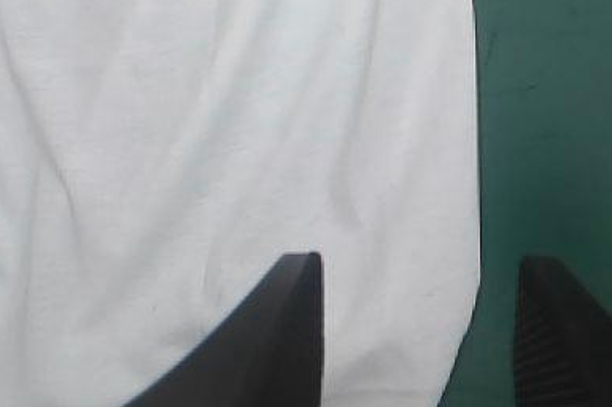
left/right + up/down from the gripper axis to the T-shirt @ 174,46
It's 0.11 m to the left and 0.03 m down in the gripper's frame.
